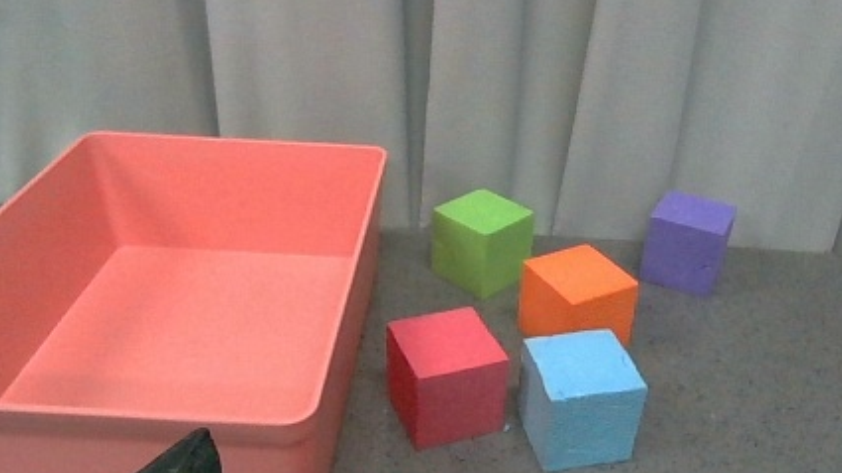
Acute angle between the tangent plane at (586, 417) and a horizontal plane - 88 deg
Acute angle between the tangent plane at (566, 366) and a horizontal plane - 0 deg
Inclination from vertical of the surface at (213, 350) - 89 deg
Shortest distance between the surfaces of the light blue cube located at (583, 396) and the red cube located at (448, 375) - 10 mm
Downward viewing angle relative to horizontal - 28 deg
